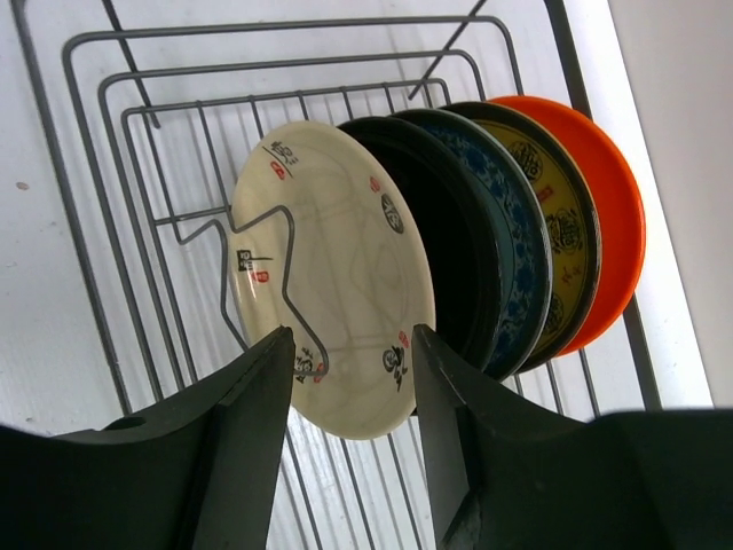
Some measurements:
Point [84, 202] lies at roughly 25.0 centimeters from the camera.
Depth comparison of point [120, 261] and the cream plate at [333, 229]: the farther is point [120, 261].
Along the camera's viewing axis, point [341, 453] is 29.7 centimeters out.
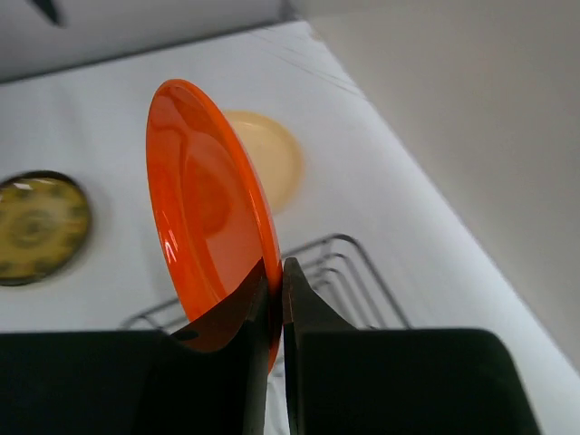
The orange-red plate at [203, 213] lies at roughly 21.3 centimeters from the camera.
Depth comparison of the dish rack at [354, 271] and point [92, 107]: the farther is point [92, 107].
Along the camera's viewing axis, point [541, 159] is 39.9 centimeters out.
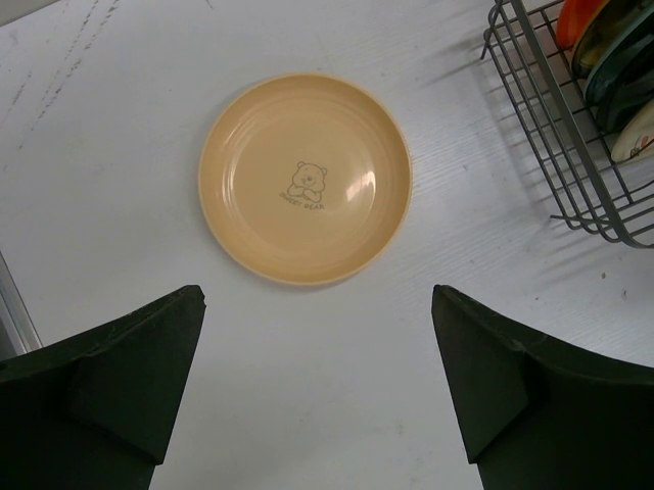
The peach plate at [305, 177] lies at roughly 39.1 centimeters from the camera.
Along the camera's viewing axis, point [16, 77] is 40.0 centimeters out.
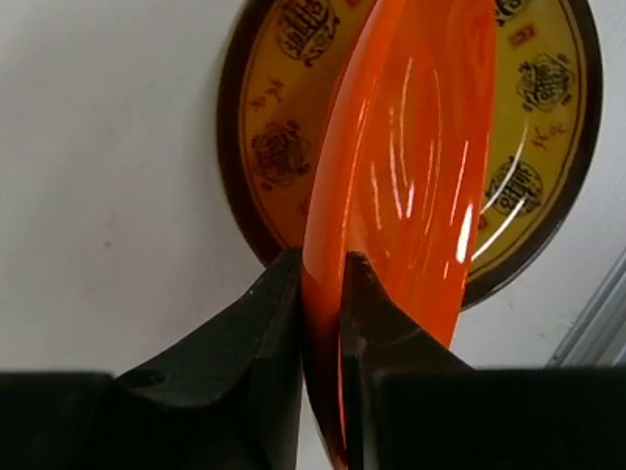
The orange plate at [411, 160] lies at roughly 18.7 centimeters from the camera.
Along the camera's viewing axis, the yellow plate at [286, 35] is 19.1 centimeters out.
